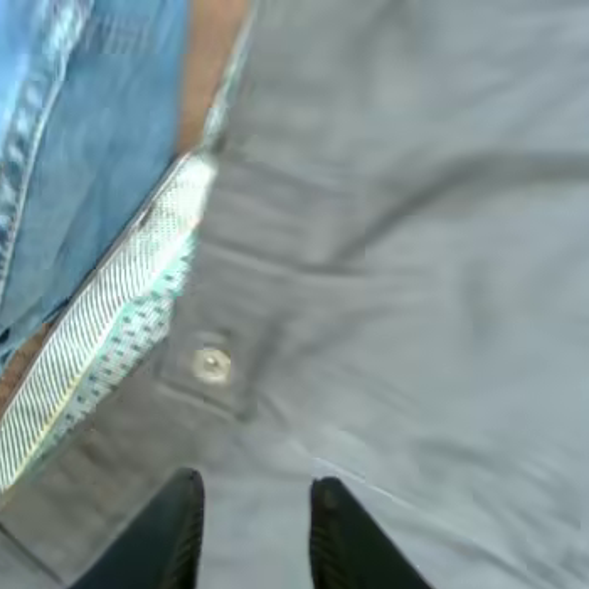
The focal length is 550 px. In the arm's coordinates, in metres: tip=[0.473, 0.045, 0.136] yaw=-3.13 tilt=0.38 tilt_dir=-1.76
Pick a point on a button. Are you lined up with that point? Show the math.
Button: pixel (211, 360)
Spot straight below the gripper: (230, 351)
Gap right in the image ≈ -0.008 m
Gap up in the image ≈ -0.004 m
Image right, in the arm's axes = (cos(yaw), sin(yaw)) = (cos(-3.13), sin(-3.13)) = (-1.000, -0.012)
Image up, in the arm's axes = (-sin(yaw), cos(yaw)) = (0.012, -1.000)
Move = gap right * image right + gap up * image up = -0.008 * (-1.000, -0.012) + (-0.004) * (0.012, -1.000) = (0.008, 0.004) m
New position = tip + move = (0.473, 0.045) + (0.008, 0.004) = (0.481, 0.049) m
Length of the move = sqrt(0.008^2 + 0.004^2) = 0.009 m
Lined up (within 0.02 m)? 0.009 < 0.02, so yes
